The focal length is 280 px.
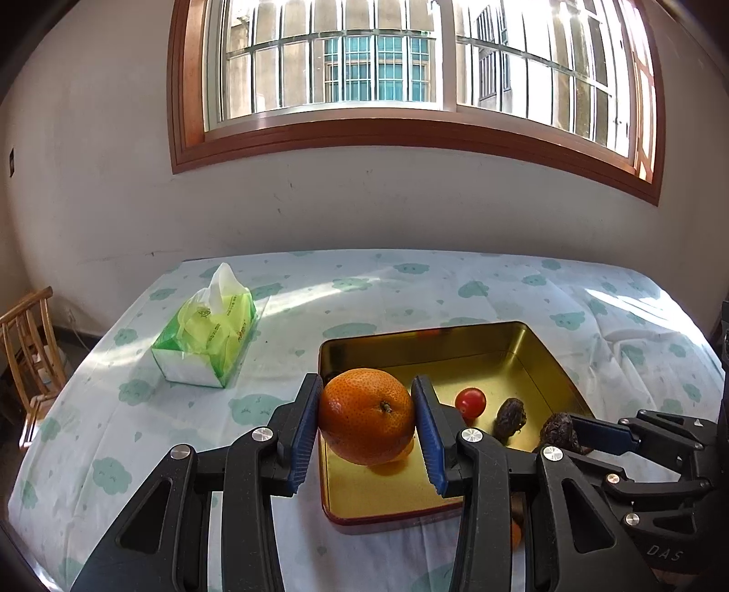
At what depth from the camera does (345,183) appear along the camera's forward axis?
2.031 feet

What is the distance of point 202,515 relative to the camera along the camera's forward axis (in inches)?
2.06

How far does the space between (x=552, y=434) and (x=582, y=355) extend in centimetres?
28.1

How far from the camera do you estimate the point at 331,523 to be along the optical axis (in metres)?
0.167

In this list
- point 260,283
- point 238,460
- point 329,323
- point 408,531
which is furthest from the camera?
point 260,283

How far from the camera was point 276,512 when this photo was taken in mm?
171

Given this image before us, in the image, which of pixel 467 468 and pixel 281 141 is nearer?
pixel 467 468

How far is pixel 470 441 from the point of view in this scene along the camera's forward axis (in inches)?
2.93

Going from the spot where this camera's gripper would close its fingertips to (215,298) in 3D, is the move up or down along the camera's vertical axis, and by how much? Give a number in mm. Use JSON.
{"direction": "up", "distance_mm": 46}

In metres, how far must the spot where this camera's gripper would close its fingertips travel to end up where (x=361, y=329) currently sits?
0.237

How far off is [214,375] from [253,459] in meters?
0.244

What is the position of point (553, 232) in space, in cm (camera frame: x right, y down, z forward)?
(51.6, -21.0, 62.6)

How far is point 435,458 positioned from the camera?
75mm

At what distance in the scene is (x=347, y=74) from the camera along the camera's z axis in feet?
2.040

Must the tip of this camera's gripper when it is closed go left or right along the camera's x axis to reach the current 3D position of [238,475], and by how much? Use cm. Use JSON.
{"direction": "left", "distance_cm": 3.3}

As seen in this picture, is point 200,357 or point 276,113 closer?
point 200,357

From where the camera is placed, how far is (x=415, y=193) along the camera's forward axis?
0.620 metres

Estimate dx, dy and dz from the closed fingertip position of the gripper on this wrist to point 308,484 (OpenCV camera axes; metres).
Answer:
(-0.047, 0.110, 0.065)

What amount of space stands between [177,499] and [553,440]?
16.1cm

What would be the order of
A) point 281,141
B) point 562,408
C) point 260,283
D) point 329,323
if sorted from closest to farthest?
1. point 562,408
2. point 329,323
3. point 260,283
4. point 281,141

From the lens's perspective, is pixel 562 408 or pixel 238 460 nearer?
pixel 238 460

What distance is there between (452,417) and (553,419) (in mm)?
85

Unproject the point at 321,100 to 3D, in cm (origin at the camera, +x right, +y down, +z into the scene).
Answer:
(-13.5, -63.2, 67.4)

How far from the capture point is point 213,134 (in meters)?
0.608

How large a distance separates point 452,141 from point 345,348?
537mm

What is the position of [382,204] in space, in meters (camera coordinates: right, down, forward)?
(0.041, -0.250, 0.642)

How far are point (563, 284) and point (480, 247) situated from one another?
0.262 meters
